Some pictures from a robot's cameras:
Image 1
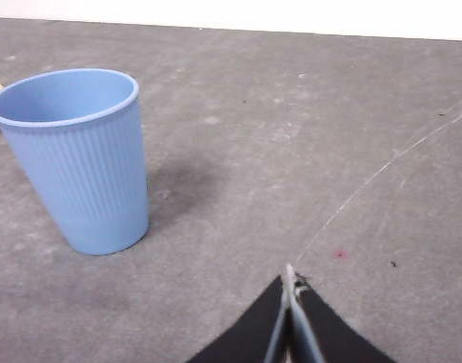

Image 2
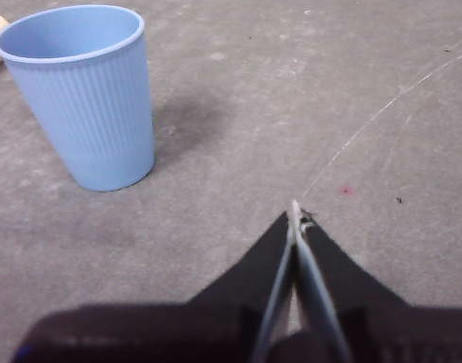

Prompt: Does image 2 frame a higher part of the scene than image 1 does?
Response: no

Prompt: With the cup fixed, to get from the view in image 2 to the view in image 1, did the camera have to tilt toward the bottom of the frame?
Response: no

